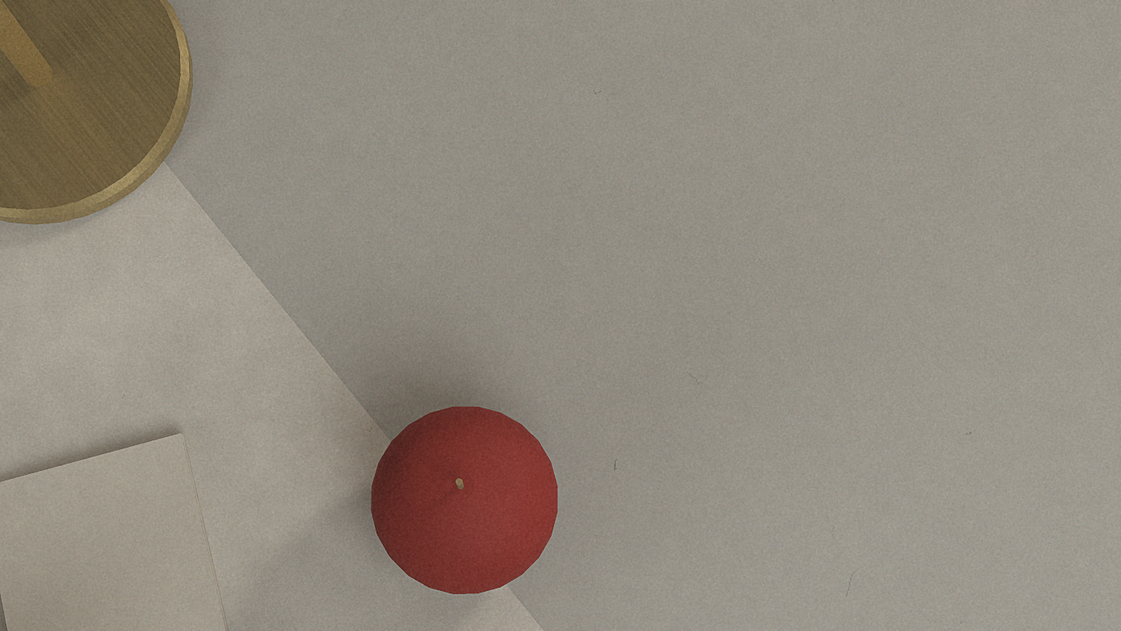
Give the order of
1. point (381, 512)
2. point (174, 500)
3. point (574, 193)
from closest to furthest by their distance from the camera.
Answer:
point (381, 512) < point (174, 500) < point (574, 193)

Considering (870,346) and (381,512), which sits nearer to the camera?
(381,512)

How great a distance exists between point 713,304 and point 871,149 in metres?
0.098

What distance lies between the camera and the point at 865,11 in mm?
740

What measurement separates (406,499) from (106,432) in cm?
14.8

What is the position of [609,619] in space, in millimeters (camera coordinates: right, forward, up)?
(20, 672, -122)

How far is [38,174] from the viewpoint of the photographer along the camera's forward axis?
70.4 centimetres

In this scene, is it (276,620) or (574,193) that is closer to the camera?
(276,620)

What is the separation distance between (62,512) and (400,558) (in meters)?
0.146

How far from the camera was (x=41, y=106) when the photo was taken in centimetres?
71.1

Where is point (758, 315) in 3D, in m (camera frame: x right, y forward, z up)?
(0.083, 0.705, 0.000)

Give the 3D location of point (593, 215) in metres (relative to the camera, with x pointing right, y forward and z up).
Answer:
(0.014, 0.716, 0.043)

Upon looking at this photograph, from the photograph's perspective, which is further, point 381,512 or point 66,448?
point 66,448

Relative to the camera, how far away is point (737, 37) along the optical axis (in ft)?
2.417

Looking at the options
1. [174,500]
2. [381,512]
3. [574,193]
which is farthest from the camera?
[574,193]

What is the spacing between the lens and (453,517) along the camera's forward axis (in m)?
0.617

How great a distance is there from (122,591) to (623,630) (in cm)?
19.9

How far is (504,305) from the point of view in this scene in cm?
70.5

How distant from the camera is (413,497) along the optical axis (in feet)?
2.036

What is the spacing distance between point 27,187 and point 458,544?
0.246 m

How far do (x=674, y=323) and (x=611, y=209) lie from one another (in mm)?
56

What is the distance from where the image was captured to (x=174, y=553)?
669mm

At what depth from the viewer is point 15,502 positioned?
2.211ft
